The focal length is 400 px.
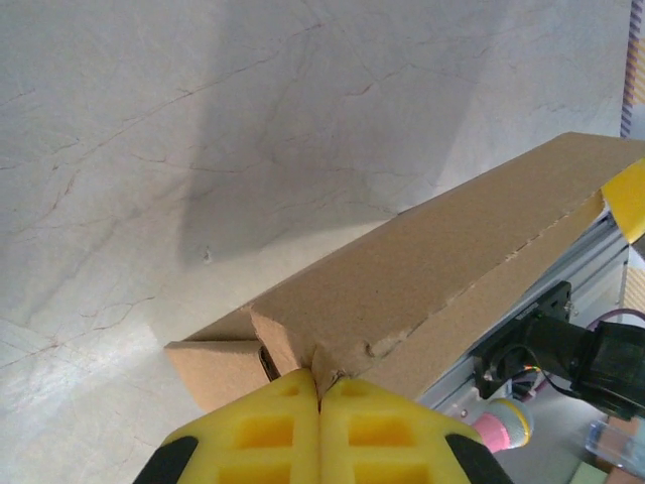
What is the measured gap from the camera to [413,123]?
311 millimetres

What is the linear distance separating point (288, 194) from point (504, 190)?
140 millimetres

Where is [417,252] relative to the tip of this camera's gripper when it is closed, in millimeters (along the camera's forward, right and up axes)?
(24, 29, 32)

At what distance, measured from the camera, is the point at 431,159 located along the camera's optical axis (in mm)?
331

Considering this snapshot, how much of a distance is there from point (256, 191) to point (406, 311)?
0.171m

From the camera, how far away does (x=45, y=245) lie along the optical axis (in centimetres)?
18.8

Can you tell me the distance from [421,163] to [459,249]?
22.3 cm

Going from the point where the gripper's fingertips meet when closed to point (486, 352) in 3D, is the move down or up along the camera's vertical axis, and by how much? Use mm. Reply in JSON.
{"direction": "down", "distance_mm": 85}

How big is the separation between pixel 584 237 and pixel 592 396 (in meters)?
0.242

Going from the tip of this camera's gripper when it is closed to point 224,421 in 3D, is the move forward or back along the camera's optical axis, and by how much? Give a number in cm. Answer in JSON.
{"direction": "back", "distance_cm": 2.6}

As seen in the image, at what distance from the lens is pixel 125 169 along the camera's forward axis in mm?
201

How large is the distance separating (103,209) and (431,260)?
0.547ft

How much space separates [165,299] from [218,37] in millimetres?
149

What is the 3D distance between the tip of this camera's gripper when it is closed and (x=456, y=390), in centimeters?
38.4

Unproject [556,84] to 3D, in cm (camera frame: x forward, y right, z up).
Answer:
(42.1, 25.8, 17.1)

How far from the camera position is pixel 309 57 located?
24.8 centimetres

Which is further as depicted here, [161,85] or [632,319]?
[632,319]

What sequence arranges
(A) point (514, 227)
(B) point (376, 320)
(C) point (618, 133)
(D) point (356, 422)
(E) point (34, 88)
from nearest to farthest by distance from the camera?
1. (D) point (356, 422)
2. (B) point (376, 320)
3. (A) point (514, 227)
4. (E) point (34, 88)
5. (C) point (618, 133)

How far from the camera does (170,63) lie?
0.667 ft

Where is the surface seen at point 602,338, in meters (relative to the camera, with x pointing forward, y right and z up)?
(0.397, 0.289, -0.096)

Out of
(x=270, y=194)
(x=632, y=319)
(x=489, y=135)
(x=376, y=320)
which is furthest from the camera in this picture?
(x=632, y=319)

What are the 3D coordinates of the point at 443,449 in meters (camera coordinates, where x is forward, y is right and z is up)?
(0.059, 0.019, -0.031)

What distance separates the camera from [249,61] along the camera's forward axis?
0.743ft

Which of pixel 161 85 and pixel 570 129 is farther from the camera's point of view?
pixel 570 129

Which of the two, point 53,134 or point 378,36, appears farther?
point 378,36

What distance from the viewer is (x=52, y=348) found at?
198 mm

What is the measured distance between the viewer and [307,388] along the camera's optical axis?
3.14 inches
